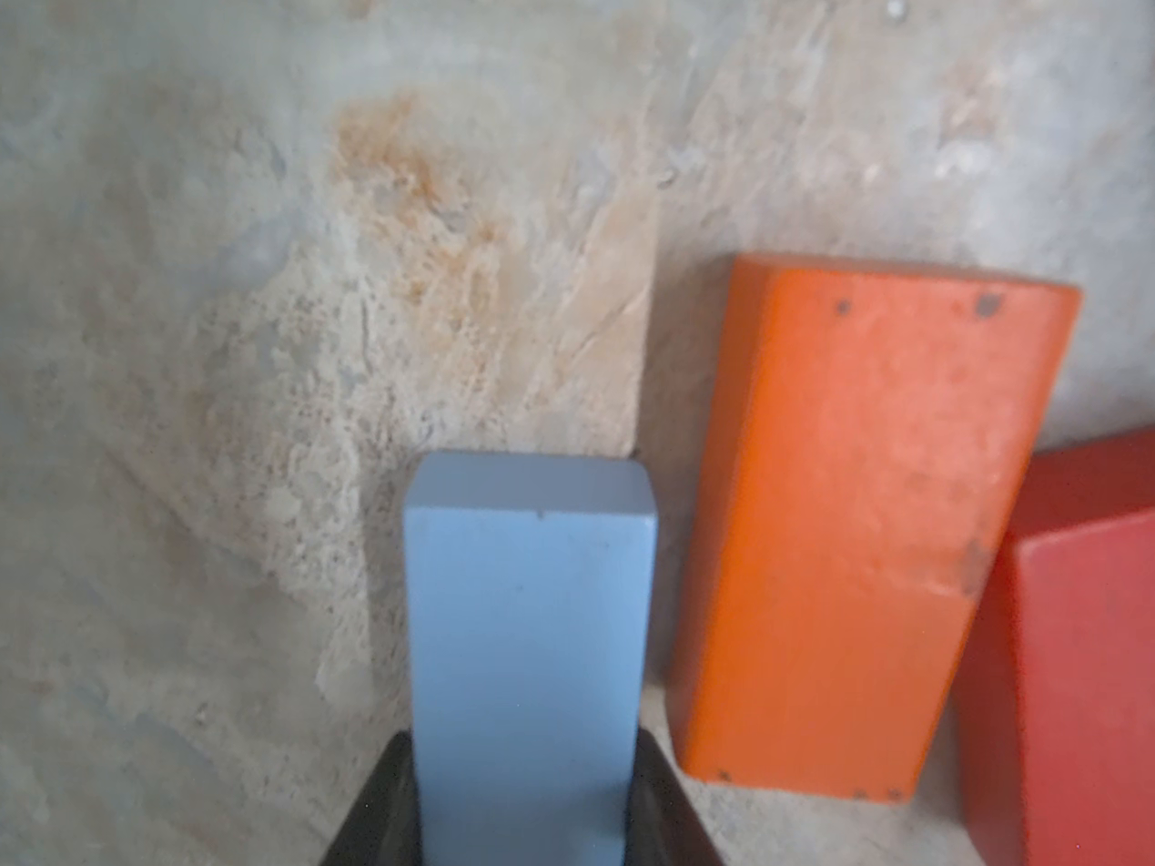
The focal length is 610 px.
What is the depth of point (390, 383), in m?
0.08
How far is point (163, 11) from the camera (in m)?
0.07
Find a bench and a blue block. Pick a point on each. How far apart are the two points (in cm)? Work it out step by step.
Bench: pixel (153, 210), depth ≈ 7.2 cm
Blue block: pixel (530, 665), depth ≈ 7.2 cm
Offset across the image ≈ 6.7 cm
Depth offset = 7.2 − 7.2 = 0.0 cm
Straight-line distance = √(offset across the image² + depth offset²) = √(6.7² + 0.0²) = 6.7 cm
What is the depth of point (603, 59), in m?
0.06
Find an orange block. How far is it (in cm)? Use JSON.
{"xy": [863, 513], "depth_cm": 6.2}
